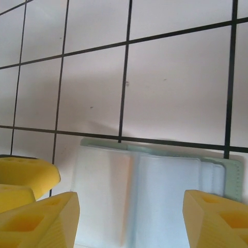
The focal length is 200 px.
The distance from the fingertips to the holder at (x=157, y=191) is 98 millimetres.
